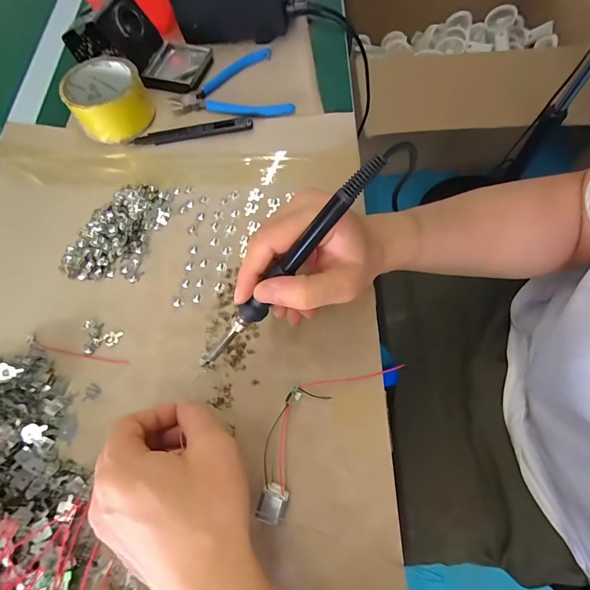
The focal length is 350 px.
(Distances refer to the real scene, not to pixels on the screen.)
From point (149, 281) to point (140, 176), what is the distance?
13.1 cm

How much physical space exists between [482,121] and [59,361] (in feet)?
4.681

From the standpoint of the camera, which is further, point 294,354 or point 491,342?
point 491,342

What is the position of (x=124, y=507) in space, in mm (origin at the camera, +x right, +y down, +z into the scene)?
(-91, 114, 187)

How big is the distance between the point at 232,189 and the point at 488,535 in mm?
440

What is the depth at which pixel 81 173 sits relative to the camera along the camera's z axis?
394 mm

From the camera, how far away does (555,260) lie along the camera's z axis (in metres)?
0.348

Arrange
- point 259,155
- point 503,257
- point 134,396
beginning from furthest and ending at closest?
point 259,155
point 503,257
point 134,396

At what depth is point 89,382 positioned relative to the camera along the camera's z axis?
0.995ft

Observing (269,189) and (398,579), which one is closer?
(398,579)

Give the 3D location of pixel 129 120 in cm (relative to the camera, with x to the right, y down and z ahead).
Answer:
(-18.8, -19.9, 39.7)

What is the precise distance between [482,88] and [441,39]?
250 mm

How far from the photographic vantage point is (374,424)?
27.6 cm

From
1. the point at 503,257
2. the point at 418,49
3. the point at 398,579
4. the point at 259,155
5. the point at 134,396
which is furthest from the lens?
the point at 418,49

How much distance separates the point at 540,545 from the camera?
0.346 metres

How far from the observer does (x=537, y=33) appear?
1.111 metres

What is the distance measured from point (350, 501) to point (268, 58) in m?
0.510

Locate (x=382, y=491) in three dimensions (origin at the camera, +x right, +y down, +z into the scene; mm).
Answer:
(66, 146, 261)

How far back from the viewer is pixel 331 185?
0.378 meters

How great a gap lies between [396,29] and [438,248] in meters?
1.424

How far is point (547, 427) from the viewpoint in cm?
32.5

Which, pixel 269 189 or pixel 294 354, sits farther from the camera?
pixel 269 189

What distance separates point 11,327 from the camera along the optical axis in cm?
32.7
